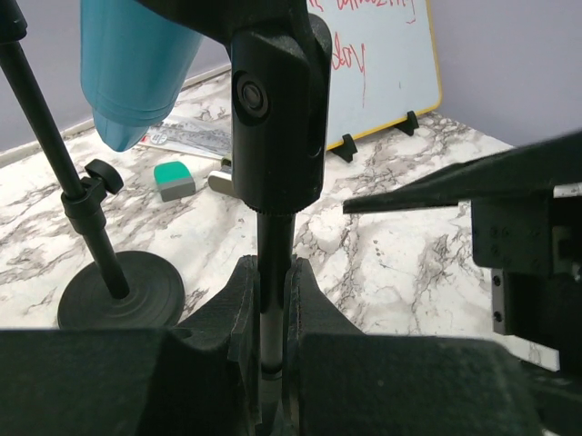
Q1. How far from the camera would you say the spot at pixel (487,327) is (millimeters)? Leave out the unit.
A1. 376

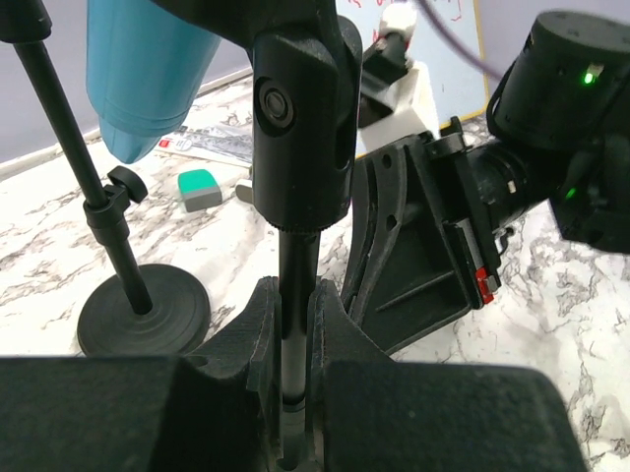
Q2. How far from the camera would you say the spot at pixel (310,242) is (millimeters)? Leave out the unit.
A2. 103

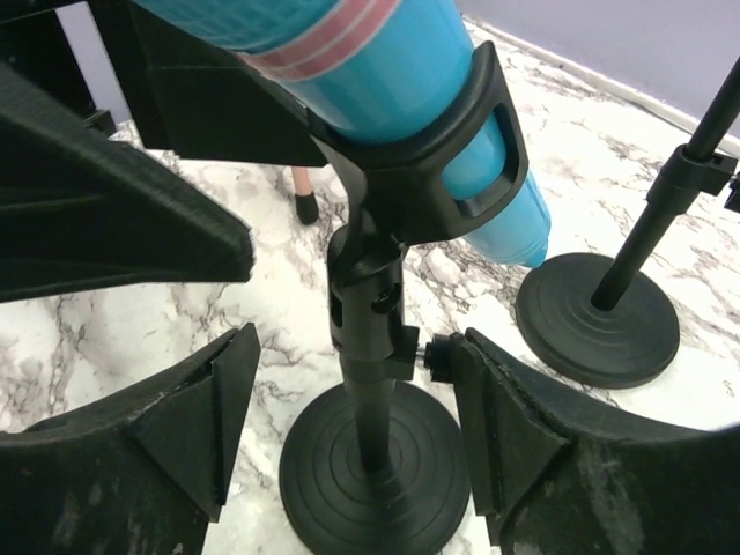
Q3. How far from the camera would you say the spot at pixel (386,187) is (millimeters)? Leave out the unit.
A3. 100

